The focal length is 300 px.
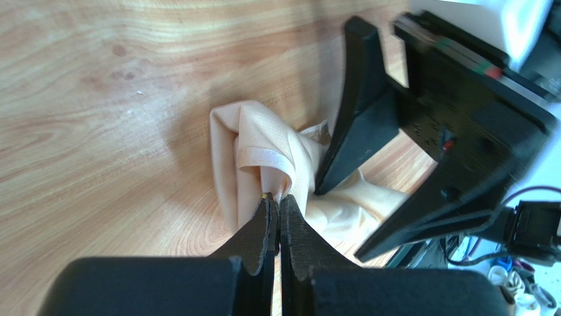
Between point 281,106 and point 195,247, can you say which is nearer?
point 195,247

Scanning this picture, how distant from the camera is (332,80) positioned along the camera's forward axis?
23.7 centimetres

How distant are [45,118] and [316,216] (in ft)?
0.510

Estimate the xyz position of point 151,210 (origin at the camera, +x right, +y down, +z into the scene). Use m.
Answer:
(-0.067, 0.027, 0.156)

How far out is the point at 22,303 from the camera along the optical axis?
4.90 inches

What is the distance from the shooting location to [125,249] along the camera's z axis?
150mm

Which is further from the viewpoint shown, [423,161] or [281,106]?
[423,161]

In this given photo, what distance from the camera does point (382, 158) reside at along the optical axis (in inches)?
12.17

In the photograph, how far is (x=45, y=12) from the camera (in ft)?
0.381

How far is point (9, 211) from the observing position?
0.385 ft

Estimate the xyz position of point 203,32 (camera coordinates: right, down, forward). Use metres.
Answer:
(-0.040, -0.066, 0.160)

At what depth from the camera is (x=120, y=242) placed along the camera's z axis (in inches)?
5.81

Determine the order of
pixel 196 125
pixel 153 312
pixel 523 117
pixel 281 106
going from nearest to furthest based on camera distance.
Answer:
pixel 153 312 < pixel 523 117 < pixel 196 125 < pixel 281 106

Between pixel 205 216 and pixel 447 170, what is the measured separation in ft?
0.429

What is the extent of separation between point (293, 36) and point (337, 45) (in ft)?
0.156

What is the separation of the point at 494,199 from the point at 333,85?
13.7 centimetres

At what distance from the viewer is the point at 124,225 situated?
14.8cm
